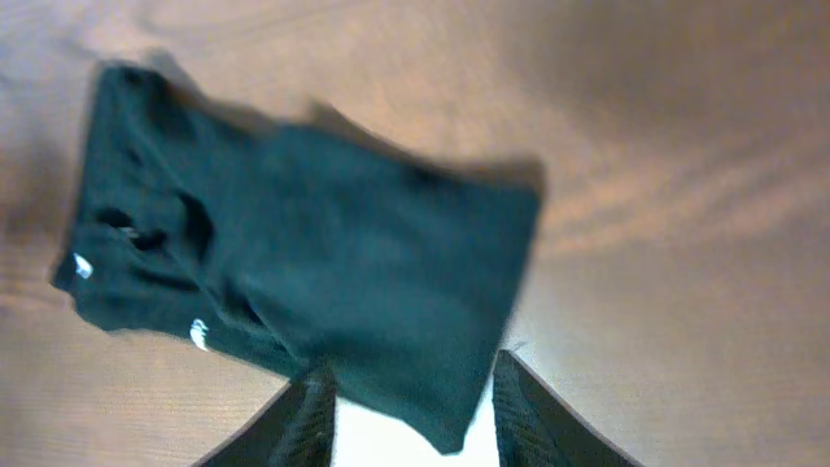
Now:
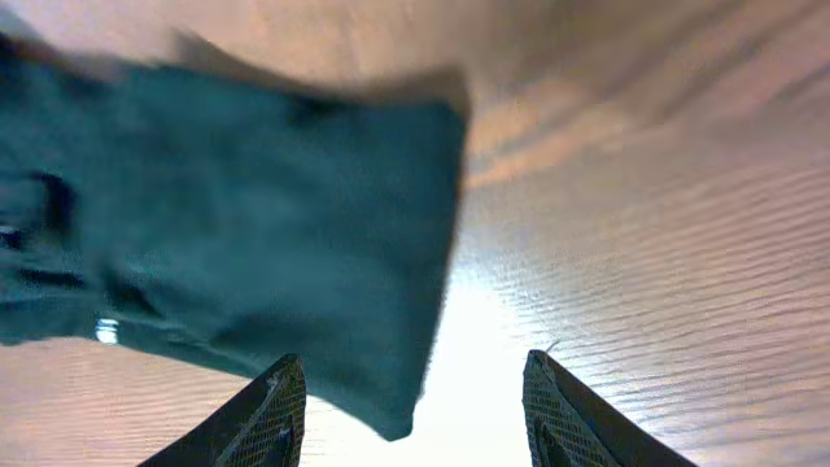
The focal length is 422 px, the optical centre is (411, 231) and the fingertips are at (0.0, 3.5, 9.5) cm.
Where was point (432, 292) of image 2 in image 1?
[496, 335]
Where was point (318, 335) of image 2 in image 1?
[394, 358]
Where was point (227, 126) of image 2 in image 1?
[349, 180]
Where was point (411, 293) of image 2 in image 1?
[481, 333]
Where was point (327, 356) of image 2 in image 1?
[400, 376]
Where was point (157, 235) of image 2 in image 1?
[275, 257]
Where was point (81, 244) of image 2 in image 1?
[209, 255]
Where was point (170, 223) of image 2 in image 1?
[288, 249]
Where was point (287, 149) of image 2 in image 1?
[397, 206]
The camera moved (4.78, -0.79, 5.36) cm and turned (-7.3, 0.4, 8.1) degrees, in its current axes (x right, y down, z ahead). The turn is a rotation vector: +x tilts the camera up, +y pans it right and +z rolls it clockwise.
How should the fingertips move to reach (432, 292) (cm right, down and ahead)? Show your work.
Match in image 1: (496, 335)
Lens distortion: small
Without the rotation = (496, 335) rotated by (7.3, -0.4, -8.1) degrees = (501, 267)
Shift in x = 501 - 432 = 69 px
Pixels from centre = 501 - 411 = 90 px
Depth = (focal length * move right - pixels from centre * move ahead) / shift = (422 * 4.78 - 90 * 5.36) / 69 = (2017.16 - 482.4) / 69 = 1534.76 / 69 = 22.2 cm
Right of the camera = (x - centre x) * depth / focal length = (432 - 411) * 22.2 / 422 = 1.1 cm
Down from the camera = (y - centre y) * depth / focal length = (292 - 231) * 22.2 / 422 = 3.2 cm
From the fingertips = (right, down, depth) - fingertips = (1.1, 3.2, 22.2) - (0.0, 3.5, 9.5) = (1.1, -0.3, 12.7) cm
Between the fingers? no
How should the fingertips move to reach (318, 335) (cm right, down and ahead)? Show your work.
Match in image 1: (394, 358)
Lens distortion: small
Without the rotation = (394, 358) rotated by (7.3, -0.4, -8.1) degrees = (405, 303)
Shift in x = 405 - 318 = 87 px
Pixels from centre = 405 - 411 = -6 px
Depth = (focal length * move right - pixels from centre * move ahead) / shift = (422 * 4.78 - (-6) * 5.36) / 87 = (2017.16 - (-32.16)) / 87 = 2049.32 / 87 = 23.6 cm
Right of the camera = (x - centre x) * depth / focal length = (318 - 411) * 23.6 / 422 = -5.2 cm
Down from the camera = (y - centre y) * depth / focal length = (335 - 231) * 23.6 / 422 = 5.8 cm
From the fingertips = (right, down, depth) - fingertips = (-5.2, 5.8, 23.6) - (0.0, 3.5, 9.5) = (-5.2, 2.3, 14.1) cm
Between the fingers? no
